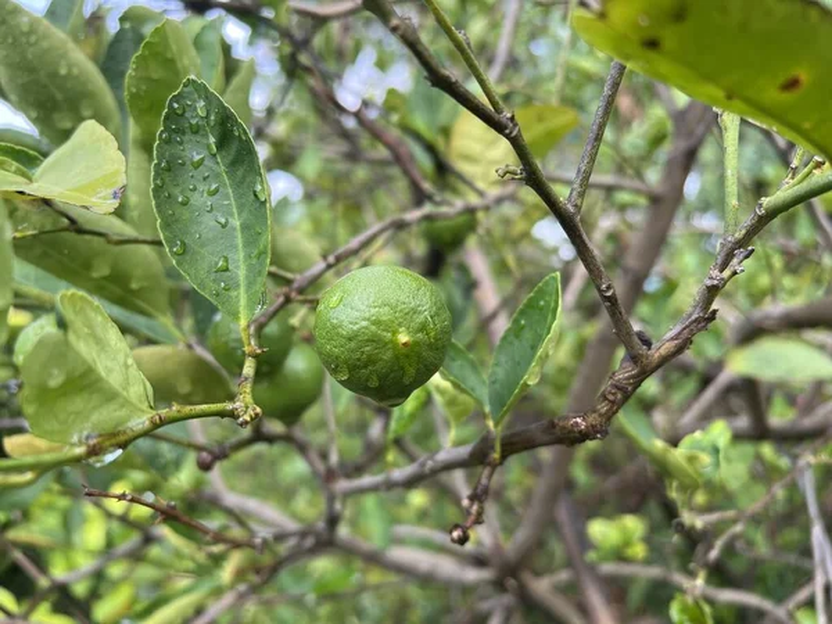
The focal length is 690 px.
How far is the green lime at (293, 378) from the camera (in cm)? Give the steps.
Opposite edges: (263, 414), (319, 359)
True span ≈ 2.9 cm
Apparent span = √((319 − 263)² + (414 − 359)²) = 78 px
Distance from the camera = focal length × true span / apparent span = 690 × 2.9 / 78 = 25.7 cm
